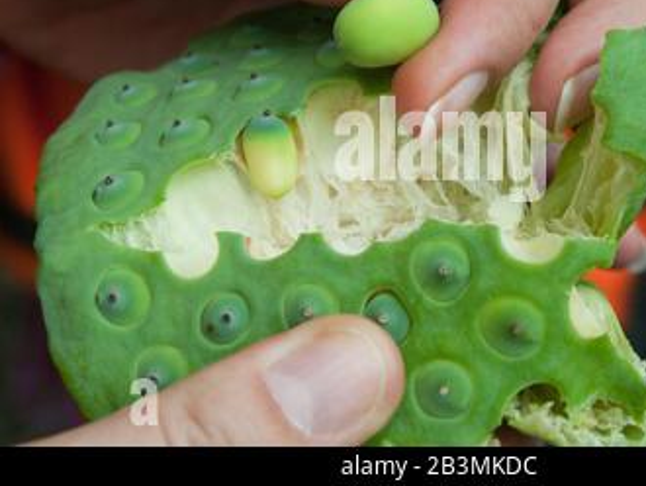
Say the depth of the yellow lotus seed at (271,155).
(A) 338 millimetres
(B) 506 millimetres
(C) 756 millimetres
A
How far does the camera sit from pixel (437,48)?
(A) 505 millimetres
(B) 342 millimetres
(C) 744 millimetres
(D) 232 millimetres
B
How far is pixel (437,48) away from the yellow lotus seed at (271,155)?
(A) 18 millimetres
(B) 34 millimetres
(C) 66 millimetres
(D) 9 millimetres
B
What's the depth of pixel (139,338) in this frame?
(A) 325 millimetres
(B) 208 millimetres
A
At what distance from the camera does pixel (226,228) appear?
(A) 588 millimetres
(B) 339 millimetres
B
Work out how far pixel (586,61) is from the camera's viewpoint.
(A) 108 millimetres
(B) 237 millimetres
(C) 160 millimetres
(D) 351 millimetres
D
